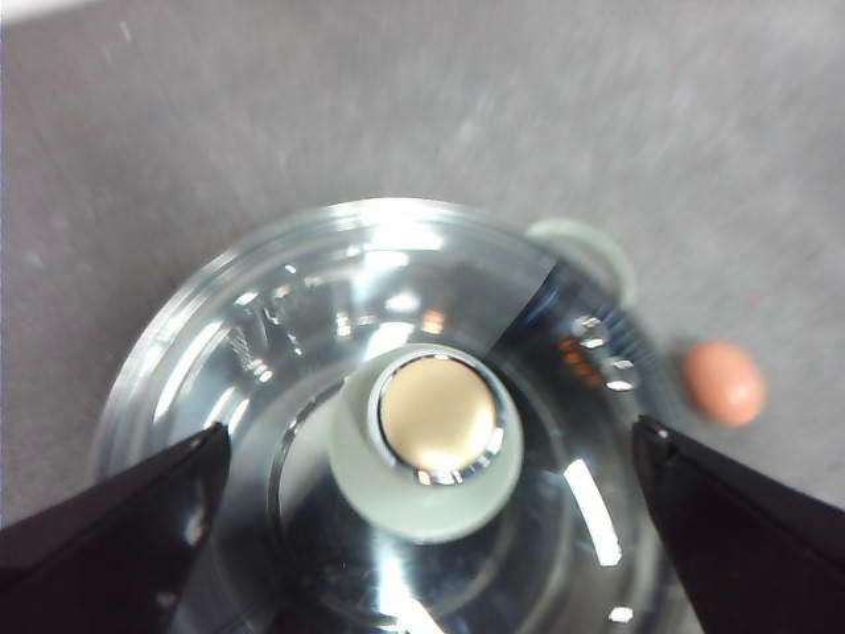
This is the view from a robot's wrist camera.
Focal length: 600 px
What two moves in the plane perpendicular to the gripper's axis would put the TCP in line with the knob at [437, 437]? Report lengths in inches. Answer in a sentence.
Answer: The alignment correction needed for the knob at [437, 437] in the tool frame is 0.1 in to the right and 1.3 in down.
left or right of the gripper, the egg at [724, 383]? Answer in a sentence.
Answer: In the photo, the egg at [724, 383] is found to the right of the gripper.
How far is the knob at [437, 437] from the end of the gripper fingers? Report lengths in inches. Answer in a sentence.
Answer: The separation between the fingertips and the knob at [437, 437] measures 2.4 in.
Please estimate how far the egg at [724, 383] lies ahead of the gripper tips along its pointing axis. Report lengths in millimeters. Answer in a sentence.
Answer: Depth-wise, along the approach, the egg at [724, 383] lies in front of the fingers by 242 mm.
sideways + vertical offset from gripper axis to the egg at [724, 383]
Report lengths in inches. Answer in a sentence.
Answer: Aligning the claw with the egg at [724, 383] in the end effector's frame takes 7.6 in to the right and 4.2 in down.
